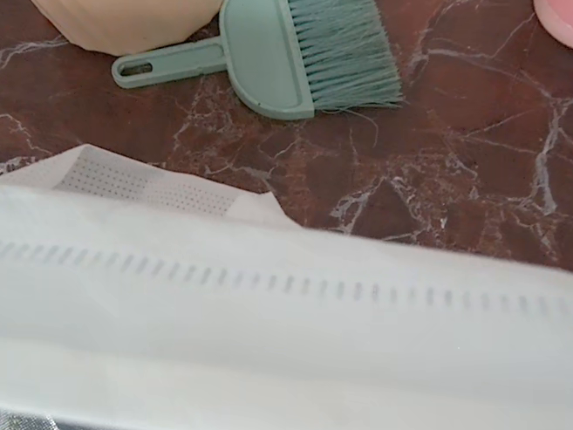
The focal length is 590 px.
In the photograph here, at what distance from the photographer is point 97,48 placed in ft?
1.399

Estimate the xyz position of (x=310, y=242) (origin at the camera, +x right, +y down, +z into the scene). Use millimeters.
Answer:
(4, 4, 93)

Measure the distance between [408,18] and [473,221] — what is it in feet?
0.514

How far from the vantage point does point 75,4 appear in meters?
0.379

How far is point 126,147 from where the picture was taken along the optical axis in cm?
41.0

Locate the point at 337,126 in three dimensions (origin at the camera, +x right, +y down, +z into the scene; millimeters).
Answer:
(36, -55, 414)

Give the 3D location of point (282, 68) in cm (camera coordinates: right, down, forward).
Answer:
(-0.3, -9.4, 42.4)

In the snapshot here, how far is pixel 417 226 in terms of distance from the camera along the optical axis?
0.383 meters

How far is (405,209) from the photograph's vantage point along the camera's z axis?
0.387 meters

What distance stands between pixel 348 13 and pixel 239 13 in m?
0.079

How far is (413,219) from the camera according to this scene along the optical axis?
38.4 cm

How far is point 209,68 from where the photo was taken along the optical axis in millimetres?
428

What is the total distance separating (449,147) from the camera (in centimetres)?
40.6

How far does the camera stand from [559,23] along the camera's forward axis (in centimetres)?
42.9

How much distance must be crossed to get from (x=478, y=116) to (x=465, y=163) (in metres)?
0.037
